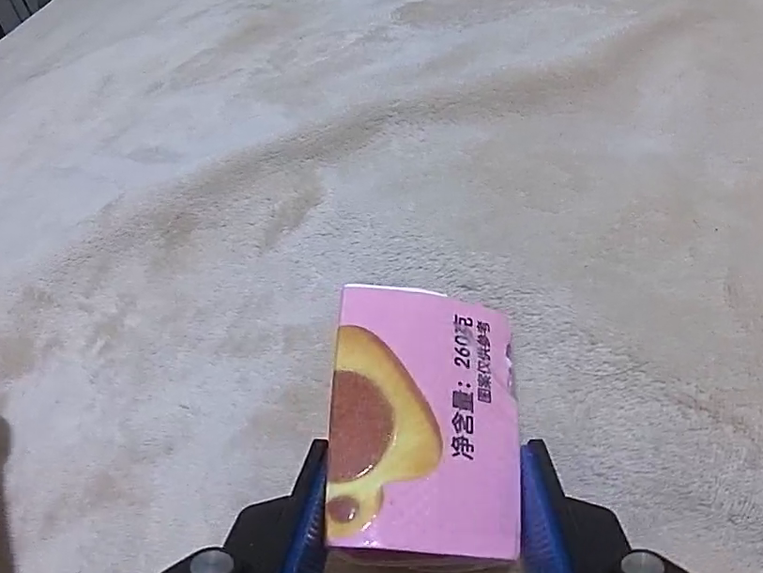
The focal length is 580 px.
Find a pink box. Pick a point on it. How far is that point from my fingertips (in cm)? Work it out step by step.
Where the fingertips would meet: at (427, 479), depth ≈ 12.9 cm
Pink box: at (421, 469), depth ≈ 11.0 cm
Forward = object depth - fingertip depth = 11.0 - 12.9 = -1.9 cm
Right of the fingertips ≈ -0.1 cm
Down from the fingertips ≈ -0.7 cm
Distance = √(forward² + right² + down²) = √((-1.9)² + (-0.1)² + (-0.7)²) = 2.0 cm
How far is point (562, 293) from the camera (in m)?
0.152
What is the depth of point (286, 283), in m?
0.170
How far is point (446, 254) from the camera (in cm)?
16.4
